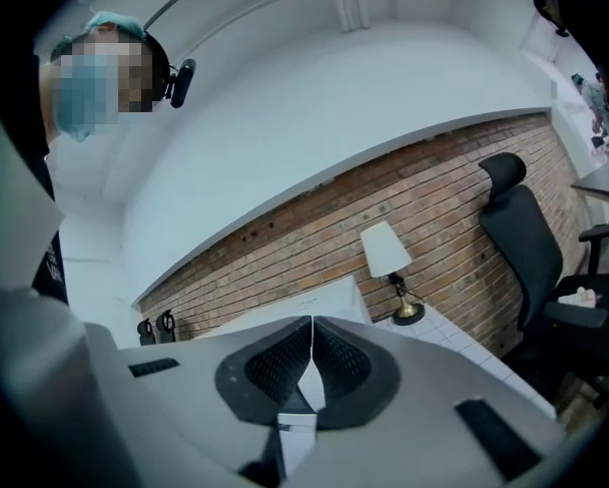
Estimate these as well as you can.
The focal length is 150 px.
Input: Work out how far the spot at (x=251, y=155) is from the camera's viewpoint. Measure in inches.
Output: 28.0in
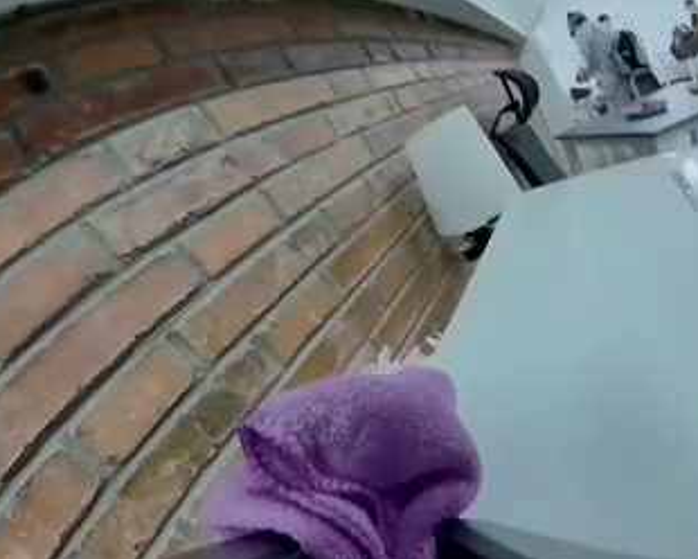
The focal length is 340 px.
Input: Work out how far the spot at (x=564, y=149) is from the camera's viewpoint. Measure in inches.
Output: 73.0in
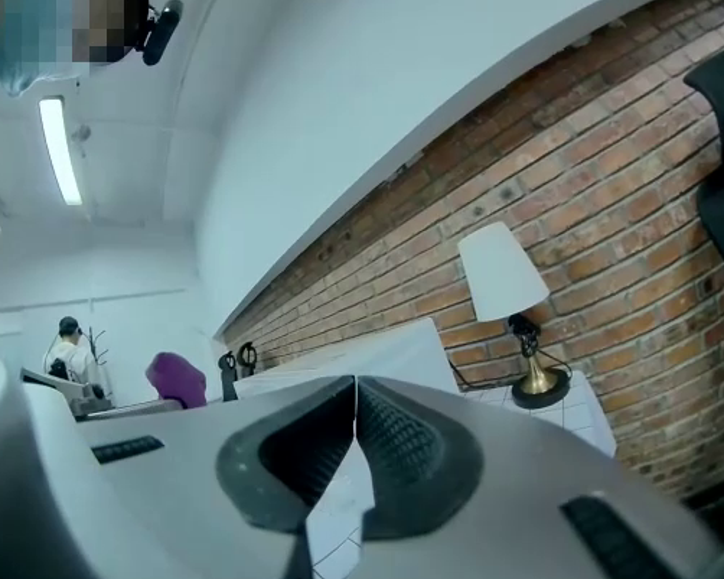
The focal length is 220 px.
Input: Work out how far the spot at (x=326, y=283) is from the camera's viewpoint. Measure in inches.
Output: 37.6in
